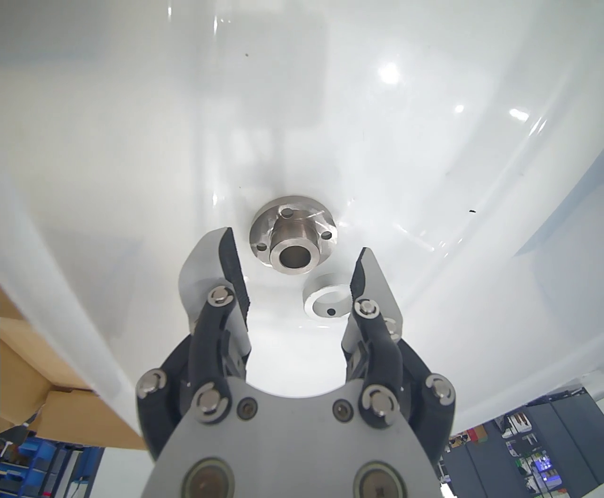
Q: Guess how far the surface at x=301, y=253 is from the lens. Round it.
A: ~13 cm
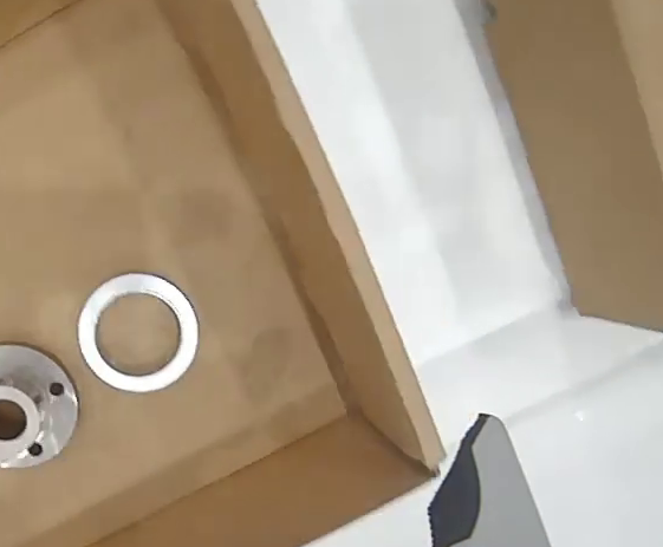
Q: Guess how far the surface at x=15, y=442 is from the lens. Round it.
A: ~20 cm
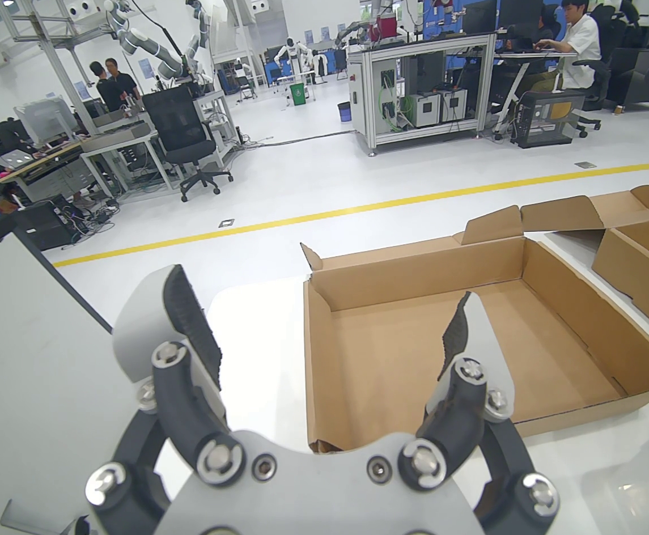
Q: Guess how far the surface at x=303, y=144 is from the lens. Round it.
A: ~366 cm
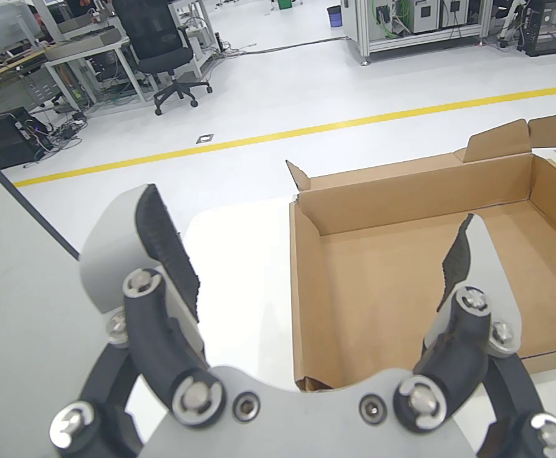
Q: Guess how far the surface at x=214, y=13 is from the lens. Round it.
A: ~539 cm
